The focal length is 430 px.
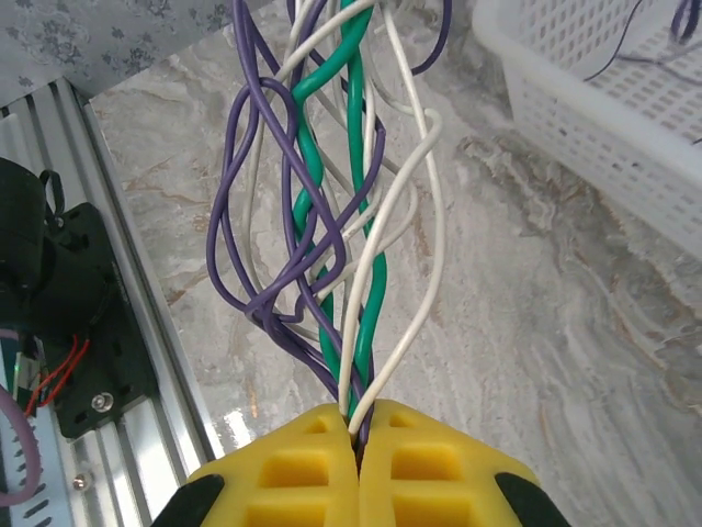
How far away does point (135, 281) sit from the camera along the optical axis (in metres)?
0.346

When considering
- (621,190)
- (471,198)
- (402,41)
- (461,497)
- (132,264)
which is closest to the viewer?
(461,497)

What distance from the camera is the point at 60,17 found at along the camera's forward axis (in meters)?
0.450

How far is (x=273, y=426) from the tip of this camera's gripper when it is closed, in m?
0.205

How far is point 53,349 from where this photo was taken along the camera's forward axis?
318mm

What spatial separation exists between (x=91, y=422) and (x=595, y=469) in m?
0.321

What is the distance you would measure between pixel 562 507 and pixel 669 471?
0.062 m

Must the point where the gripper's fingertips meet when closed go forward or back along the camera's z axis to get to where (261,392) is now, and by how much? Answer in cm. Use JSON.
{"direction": "forward", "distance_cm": 19.6}

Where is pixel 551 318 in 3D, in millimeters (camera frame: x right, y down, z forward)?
(130, 36, 278)

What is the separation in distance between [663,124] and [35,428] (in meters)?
0.513

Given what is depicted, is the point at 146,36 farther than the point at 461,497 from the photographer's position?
Yes

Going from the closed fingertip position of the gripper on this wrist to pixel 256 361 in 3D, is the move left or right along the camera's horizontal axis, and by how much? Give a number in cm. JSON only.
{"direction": "left", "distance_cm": 6.9}

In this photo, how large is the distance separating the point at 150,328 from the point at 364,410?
11.45 inches

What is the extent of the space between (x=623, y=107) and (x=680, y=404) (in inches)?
6.75

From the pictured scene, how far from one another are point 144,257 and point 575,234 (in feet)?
1.106

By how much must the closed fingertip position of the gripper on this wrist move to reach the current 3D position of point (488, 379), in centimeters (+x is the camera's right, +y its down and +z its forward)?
(8.5, 3.7, 17.6)

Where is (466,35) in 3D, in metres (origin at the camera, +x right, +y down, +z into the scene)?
(0.109, -0.218, 0.406)

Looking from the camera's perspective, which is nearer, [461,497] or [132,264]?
[461,497]

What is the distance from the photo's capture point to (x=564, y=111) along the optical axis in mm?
258

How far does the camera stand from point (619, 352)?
26.2 centimetres

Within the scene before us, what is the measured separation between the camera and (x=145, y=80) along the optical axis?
1.511ft

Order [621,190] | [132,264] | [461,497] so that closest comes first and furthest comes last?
[461,497]
[621,190]
[132,264]

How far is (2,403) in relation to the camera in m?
0.244

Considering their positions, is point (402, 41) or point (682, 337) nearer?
point (682, 337)

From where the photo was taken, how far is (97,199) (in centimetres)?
39.6

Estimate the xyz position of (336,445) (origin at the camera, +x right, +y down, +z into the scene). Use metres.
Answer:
(-0.003, 0.031, 0.072)

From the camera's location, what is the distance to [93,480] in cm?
28.3
